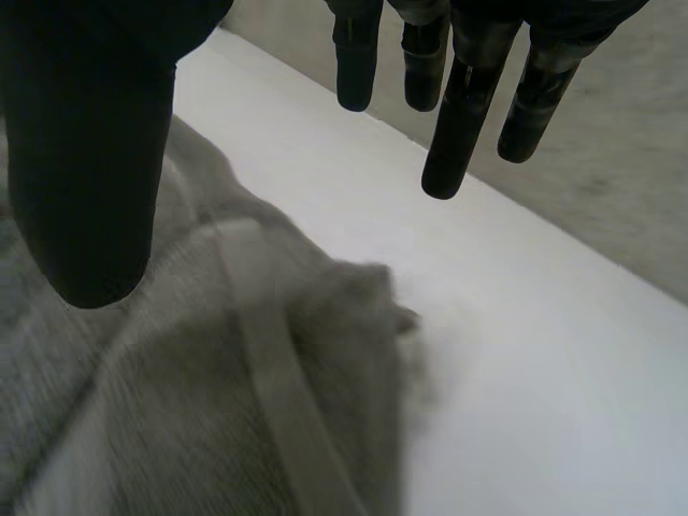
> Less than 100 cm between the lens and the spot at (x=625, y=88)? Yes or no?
yes
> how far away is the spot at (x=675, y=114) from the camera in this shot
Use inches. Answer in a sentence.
The spot at (x=675, y=114) is at a depth of 19.1 in.
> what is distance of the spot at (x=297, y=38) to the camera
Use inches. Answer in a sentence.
The depth of the spot at (x=297, y=38) is 30.5 in.
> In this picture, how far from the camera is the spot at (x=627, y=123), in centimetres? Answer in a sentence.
In camera coordinates, the spot at (x=627, y=123) has a depth of 51.3 cm.
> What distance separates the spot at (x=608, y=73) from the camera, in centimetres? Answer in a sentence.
Along the camera's viewing axis, the spot at (x=608, y=73) is 51.2 cm out.
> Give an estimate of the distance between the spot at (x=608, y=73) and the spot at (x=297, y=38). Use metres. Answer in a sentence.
Between the spot at (x=608, y=73) and the spot at (x=297, y=38), the distance is 0.516 m.
